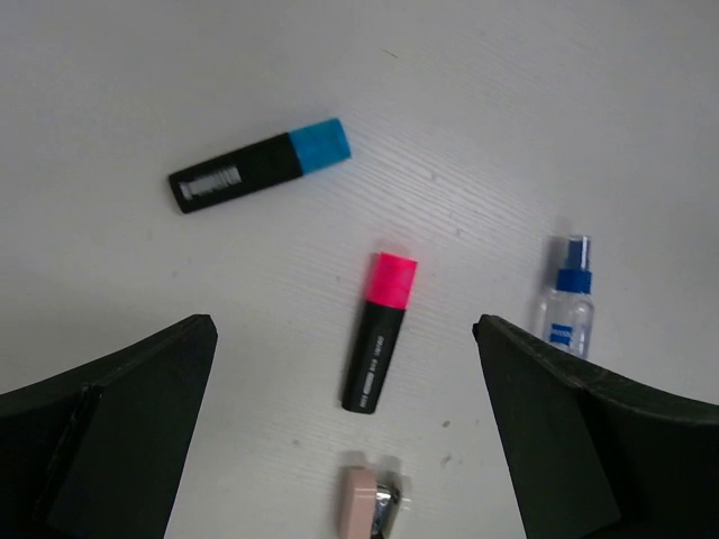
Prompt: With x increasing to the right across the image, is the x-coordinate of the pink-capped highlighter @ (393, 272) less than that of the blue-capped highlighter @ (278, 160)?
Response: no

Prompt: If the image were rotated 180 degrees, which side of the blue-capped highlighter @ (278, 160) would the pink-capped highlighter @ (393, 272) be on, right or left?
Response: left

